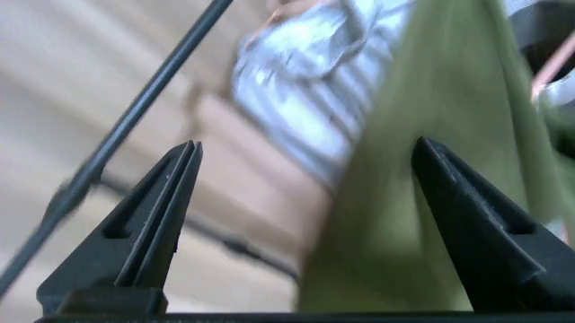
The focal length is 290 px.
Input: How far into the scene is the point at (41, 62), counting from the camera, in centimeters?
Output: 51.1
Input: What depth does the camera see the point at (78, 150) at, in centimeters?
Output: 53.8
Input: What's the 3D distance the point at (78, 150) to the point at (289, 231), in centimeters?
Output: 64.7
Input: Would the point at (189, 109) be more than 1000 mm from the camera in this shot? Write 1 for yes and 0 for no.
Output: 0
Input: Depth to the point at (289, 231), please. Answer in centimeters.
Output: 97.7
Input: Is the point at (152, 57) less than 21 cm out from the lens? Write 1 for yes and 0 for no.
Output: 0
